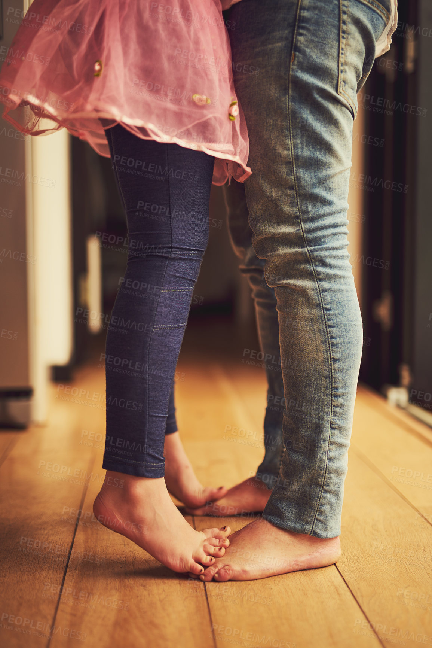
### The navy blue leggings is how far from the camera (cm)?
101.5

